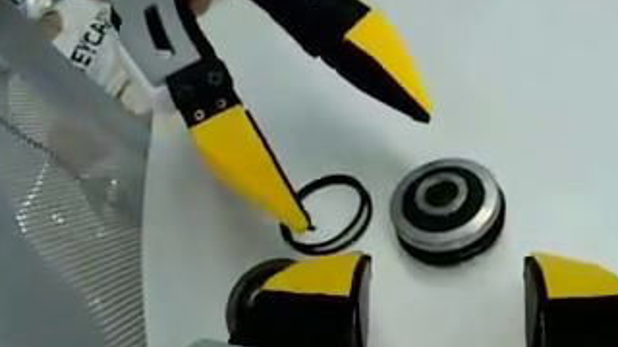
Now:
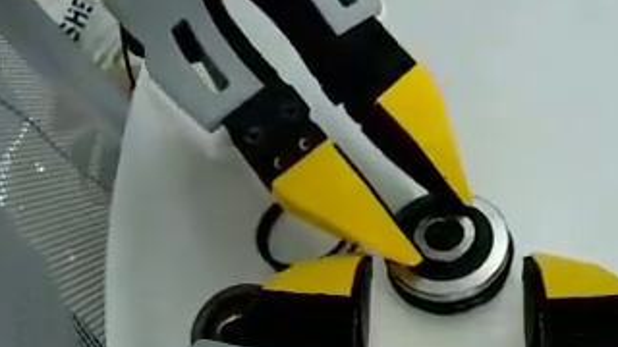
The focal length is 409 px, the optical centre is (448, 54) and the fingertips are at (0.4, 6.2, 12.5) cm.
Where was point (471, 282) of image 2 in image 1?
[466, 231]
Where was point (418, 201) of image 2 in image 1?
[416, 170]
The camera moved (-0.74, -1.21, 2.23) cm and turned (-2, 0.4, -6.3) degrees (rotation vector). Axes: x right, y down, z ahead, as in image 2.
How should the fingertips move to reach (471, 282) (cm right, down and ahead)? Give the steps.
In image 1: (466, 231)
Lens distortion: too large to triangulate
Estimated depth ~ 10.7 cm
Right of the camera ~ 0.7 cm
Down from the camera ~ 6.7 cm
From the fingertips = (right, down, depth) - fingertips = (0.7, 6.7, 10.7) - (0.4, 6.2, 12.5) = (0.3, 0.5, -1.8) cm
Between the fingers? yes
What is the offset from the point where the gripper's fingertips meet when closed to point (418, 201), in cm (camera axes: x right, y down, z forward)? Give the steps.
In image 1: (416, 170)
Lens distortion: small
Without the rotation = (416, 170) rotated by (2, -0.4, 6.3) degrees = (402, 151)
Disparity in y = 151 - 201 = -50 px
Pixels from centre = 151 - 54 = 97 px
Depth = (focal length * move down - pixels from centre * move ahead) / disparity = (409 * (-1.21) - 97 * 2.23) / (-50) = (-494.89 - 216.31) / (-50) = -711.2 / (-50) = 14.2 cm
Right of the camera ~ -1.1 cm
Down from the camera ~ 5.4 cm
From the fingertips = (right, down, depth) - fingertips = (-1.1, 5.4, 14.2) - (0.4, 6.2, 12.5) = (-1.5, -0.8, 1.7) cm
Between the fingers? no
